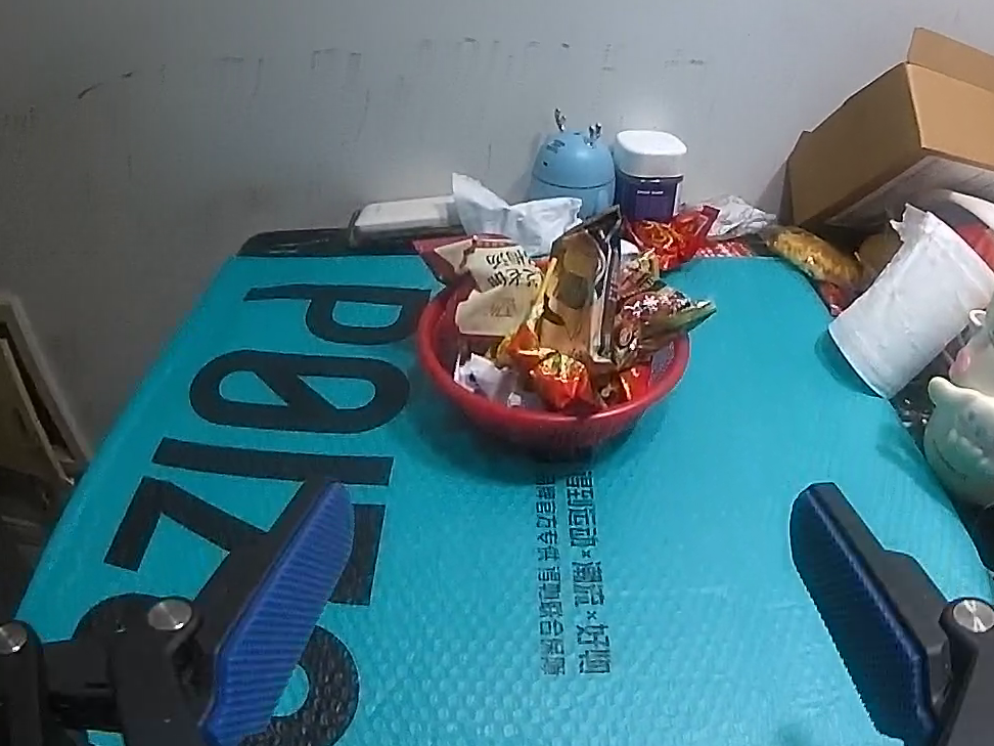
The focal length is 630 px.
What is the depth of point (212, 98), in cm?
57.1
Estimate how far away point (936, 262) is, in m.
0.402
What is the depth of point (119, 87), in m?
0.541
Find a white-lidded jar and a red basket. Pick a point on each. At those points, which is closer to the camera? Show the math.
White-lidded jar: pixel (645, 156), depth ≈ 60.0 cm
Red basket: pixel (543, 433), depth ≈ 35.8 cm
Compare the depths: 35.8 < 60.0
Answer: red basket
